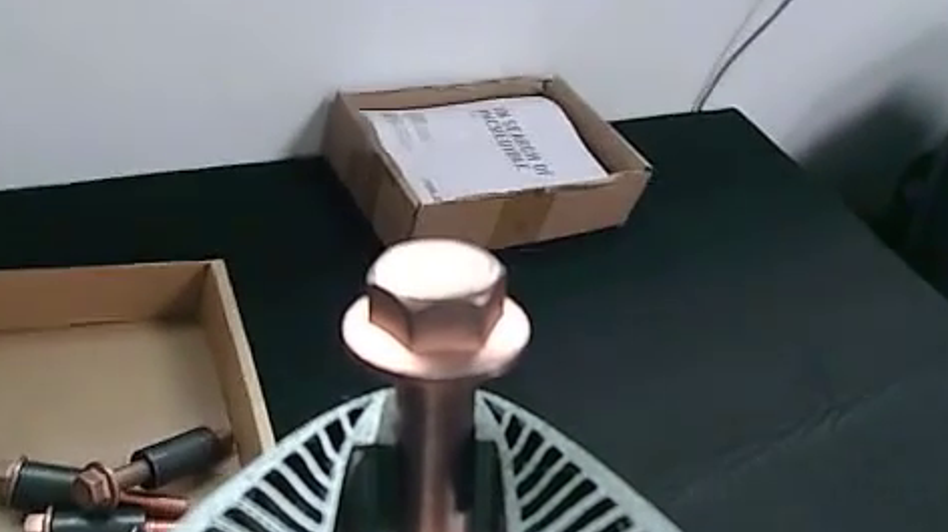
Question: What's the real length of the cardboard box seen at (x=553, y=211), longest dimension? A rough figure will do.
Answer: ~0.22m

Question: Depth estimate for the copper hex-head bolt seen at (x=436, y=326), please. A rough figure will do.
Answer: ~0.11m

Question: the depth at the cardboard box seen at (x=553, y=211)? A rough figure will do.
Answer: ~0.64m

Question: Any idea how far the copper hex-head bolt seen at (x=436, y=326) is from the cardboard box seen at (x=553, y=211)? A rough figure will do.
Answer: ~0.54m

